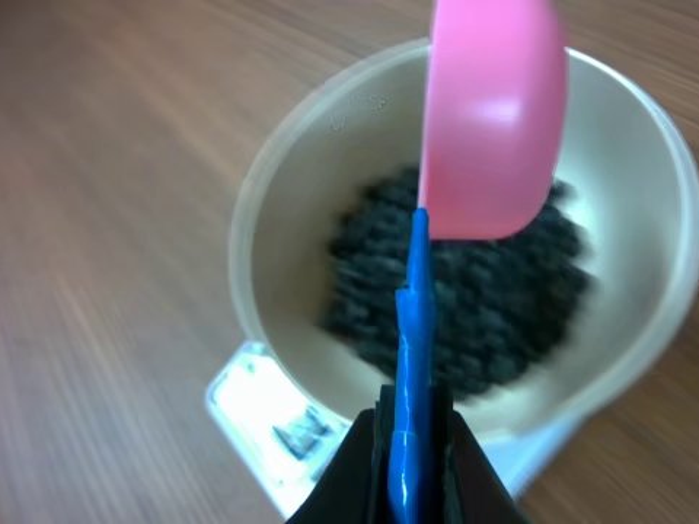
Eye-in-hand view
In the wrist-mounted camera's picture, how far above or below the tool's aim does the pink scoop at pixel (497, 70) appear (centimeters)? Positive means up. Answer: 6.6
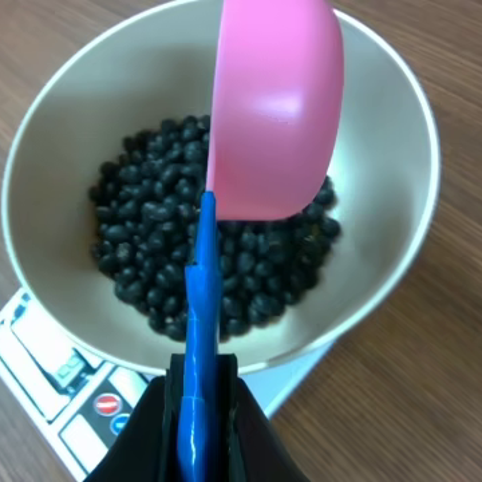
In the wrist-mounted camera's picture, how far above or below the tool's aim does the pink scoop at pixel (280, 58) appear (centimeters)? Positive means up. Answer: 6.7
